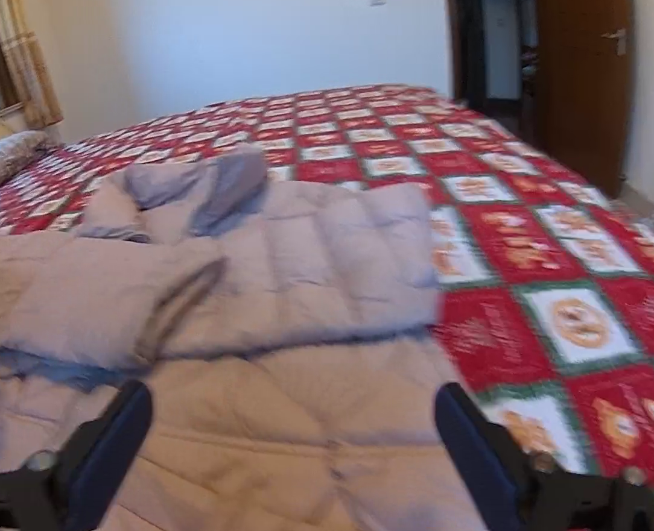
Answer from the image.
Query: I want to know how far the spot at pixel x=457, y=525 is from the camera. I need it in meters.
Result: 0.13
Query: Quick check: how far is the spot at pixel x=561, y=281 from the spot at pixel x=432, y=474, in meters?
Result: 0.22
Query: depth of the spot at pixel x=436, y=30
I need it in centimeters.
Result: 190
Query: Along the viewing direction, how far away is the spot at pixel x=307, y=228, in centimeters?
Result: 32
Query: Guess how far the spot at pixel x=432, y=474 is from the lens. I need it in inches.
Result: 6
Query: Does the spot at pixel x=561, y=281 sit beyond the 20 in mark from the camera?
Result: no
